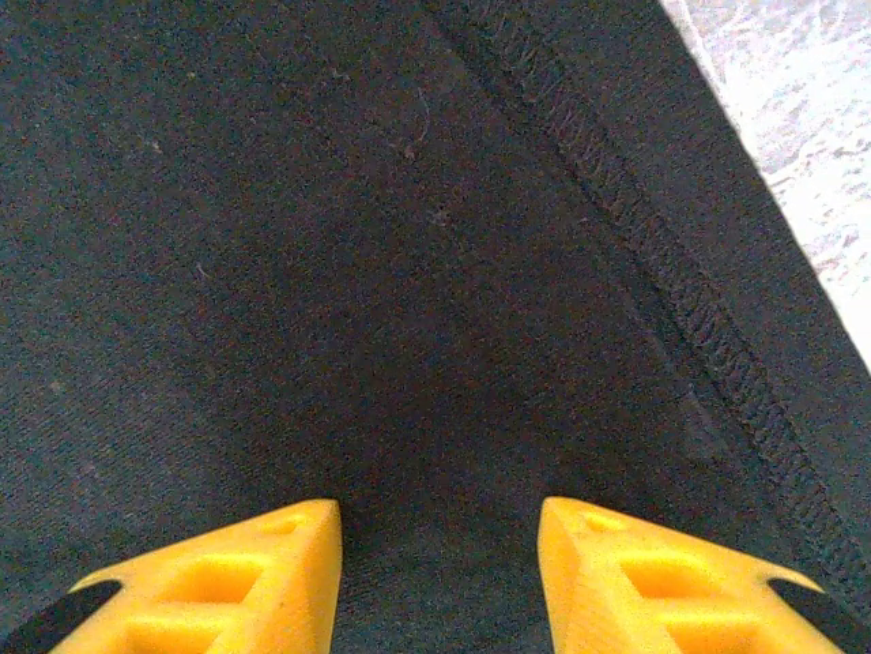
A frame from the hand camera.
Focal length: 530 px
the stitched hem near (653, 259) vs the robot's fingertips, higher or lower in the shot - higher
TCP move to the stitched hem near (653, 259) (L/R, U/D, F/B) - 3.2 cm right; 4.5 cm up; 0.9 cm forward
